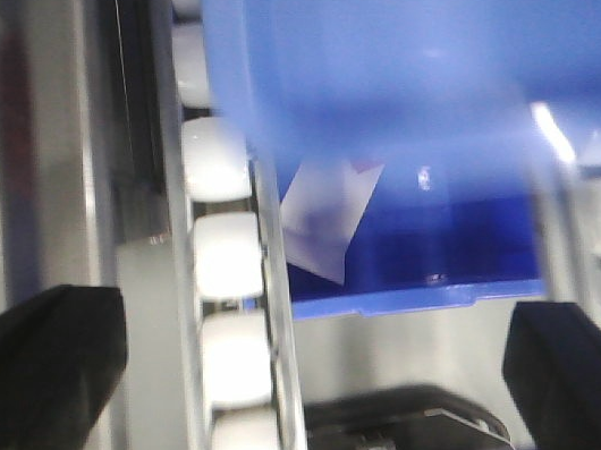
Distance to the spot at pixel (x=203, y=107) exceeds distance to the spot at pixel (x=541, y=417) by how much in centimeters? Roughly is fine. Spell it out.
Fourteen centimetres.
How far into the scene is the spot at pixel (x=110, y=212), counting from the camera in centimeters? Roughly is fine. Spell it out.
Twenty-three centimetres.
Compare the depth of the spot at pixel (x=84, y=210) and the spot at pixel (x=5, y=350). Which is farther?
The spot at pixel (x=84, y=210).
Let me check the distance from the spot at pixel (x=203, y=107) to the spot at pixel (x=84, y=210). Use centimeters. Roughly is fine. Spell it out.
Six centimetres.
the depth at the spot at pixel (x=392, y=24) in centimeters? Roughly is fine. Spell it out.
Twenty-four centimetres.
